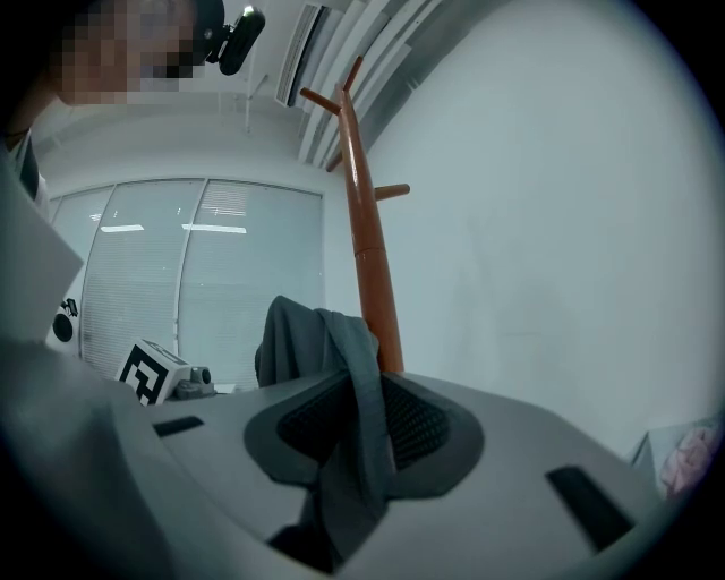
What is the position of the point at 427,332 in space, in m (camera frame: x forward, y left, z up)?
(0.745, -0.293, -0.204)

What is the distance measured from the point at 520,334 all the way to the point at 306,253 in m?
1.339

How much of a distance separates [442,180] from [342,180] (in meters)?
1.117

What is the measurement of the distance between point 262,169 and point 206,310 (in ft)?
3.970

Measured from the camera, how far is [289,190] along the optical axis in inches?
49.66

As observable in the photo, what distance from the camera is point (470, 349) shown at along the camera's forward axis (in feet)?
1.825

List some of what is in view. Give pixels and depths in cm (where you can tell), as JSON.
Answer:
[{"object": "garment", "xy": [361, 397], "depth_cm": 9.7}, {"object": "pole", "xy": [367, 250]}]

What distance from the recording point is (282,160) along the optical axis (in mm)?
1243

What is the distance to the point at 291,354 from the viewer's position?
113mm

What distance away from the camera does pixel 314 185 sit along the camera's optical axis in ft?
4.437

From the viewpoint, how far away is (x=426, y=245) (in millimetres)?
763

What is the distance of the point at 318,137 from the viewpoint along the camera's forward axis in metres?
1.120

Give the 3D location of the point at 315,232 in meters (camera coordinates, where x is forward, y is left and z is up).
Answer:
(1.325, 0.392, 0.448)

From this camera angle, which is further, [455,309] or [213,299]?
[213,299]

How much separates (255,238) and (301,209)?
0.445 metres

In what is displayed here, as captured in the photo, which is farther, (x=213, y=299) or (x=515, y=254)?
(x=213, y=299)

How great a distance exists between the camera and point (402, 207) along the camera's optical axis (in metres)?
0.905
